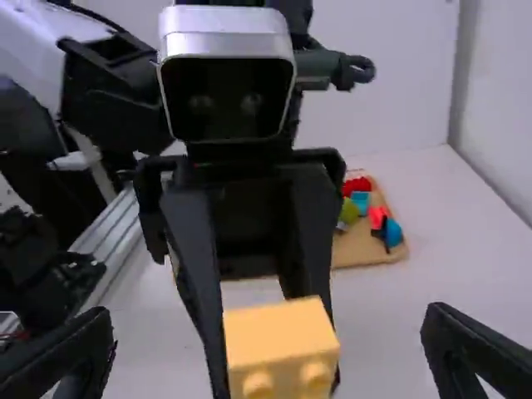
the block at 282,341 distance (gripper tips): 0.6 centimeters
